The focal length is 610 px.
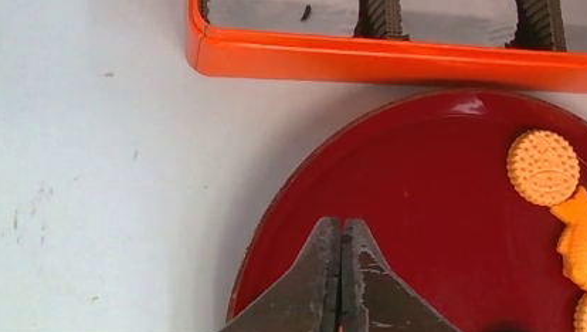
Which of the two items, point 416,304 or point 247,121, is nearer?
point 416,304

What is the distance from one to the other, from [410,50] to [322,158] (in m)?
0.07

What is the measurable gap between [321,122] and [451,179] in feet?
0.28

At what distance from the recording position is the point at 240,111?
13.76 inches

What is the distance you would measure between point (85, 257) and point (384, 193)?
16.4cm

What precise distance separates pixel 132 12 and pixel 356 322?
0.988 feet

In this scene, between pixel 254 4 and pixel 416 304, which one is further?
pixel 254 4

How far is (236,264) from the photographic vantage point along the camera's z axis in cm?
33.3

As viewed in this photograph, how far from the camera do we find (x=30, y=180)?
12.65 inches

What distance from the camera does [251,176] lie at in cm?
34.4

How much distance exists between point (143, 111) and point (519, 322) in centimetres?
24.8

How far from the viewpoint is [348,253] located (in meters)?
0.12

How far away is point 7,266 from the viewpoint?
0.31 m

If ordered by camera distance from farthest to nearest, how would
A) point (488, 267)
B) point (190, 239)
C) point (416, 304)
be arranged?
1. point (488, 267)
2. point (190, 239)
3. point (416, 304)

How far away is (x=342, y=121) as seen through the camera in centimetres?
36.0

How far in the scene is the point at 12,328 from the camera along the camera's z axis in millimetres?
307

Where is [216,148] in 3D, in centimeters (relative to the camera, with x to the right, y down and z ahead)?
(-4.2, -1.0, 34.3)

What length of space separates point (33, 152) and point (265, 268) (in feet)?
0.44

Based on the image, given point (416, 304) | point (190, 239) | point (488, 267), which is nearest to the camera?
point (416, 304)

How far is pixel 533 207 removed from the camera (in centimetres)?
36.8

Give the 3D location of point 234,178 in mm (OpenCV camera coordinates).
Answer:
(-31, 7, 341)

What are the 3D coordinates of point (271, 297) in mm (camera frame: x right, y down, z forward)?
(-3, 21, 97)
